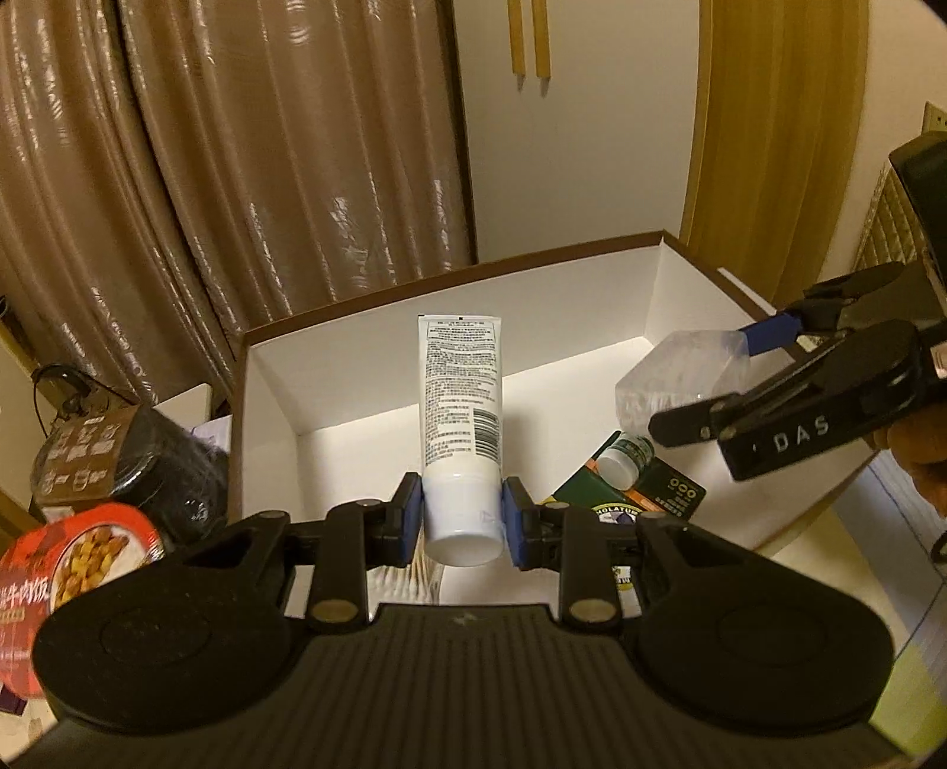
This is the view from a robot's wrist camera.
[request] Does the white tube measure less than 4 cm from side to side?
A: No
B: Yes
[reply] B
